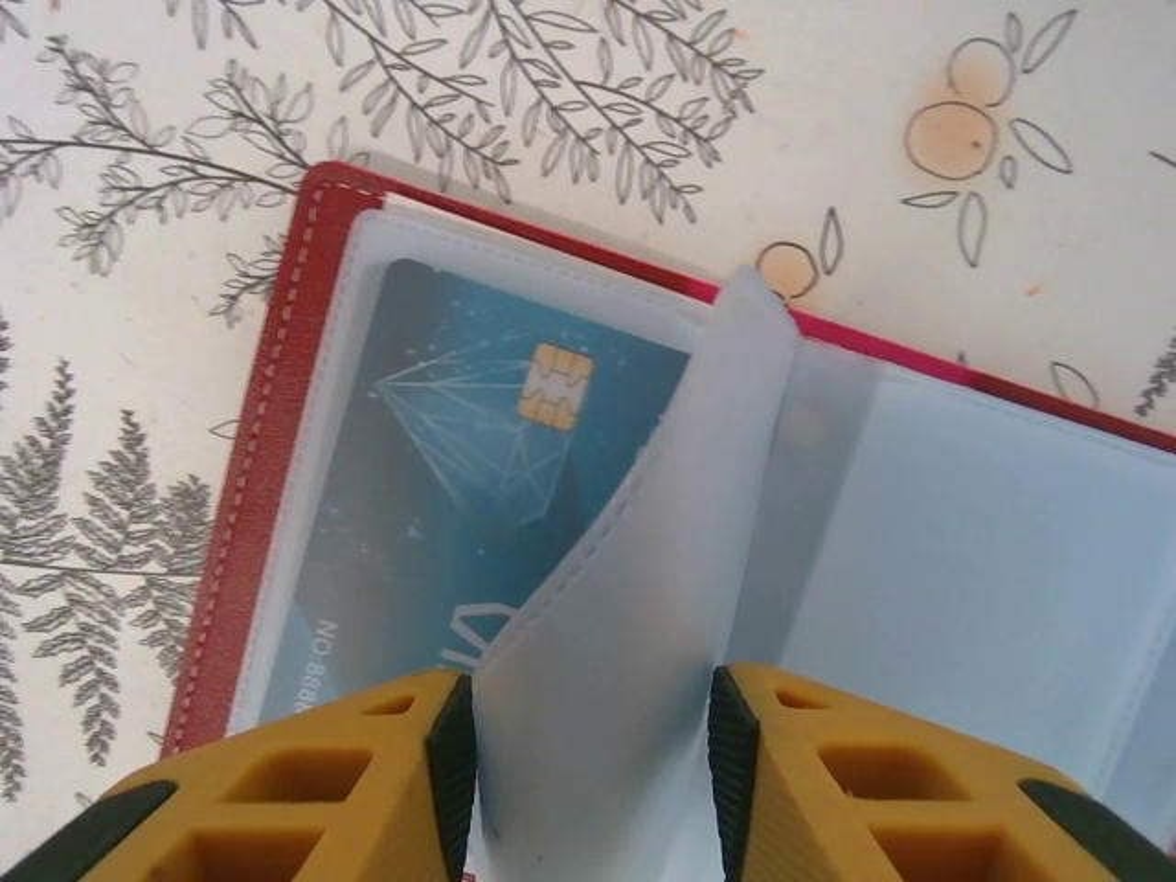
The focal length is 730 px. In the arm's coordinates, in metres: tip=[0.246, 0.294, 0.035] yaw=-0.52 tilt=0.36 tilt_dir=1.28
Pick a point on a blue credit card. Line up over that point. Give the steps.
Blue credit card: pixel (500, 414)
Spot straight below the gripper: (595, 700)
Error right in the picture ≈ -0.014 m
Error up in the picture ≈ 0.037 m
Picture right, in the arm's axes = (cos(yaw), sin(yaw)) = (cos(-0.52), sin(-0.52)) = (0.868, -0.497)
Picture up, in the arm's axes = (-sin(yaw), cos(yaw)) = (0.497, 0.868)
Move = error right × picture right + error up × picture up = -0.014 × (0.868, -0.497) + 0.037 × (0.497, 0.868) = (0.006, 0.039) m
New position = tip + move = (0.246, 0.294) + (0.006, 0.039) = (0.252, 0.333) m
Distance to move = √(0.006² + 0.039²) = 0.039 m
Lined up before the move (within 0.02 m)? 0.039 ≥ 0.02, so no
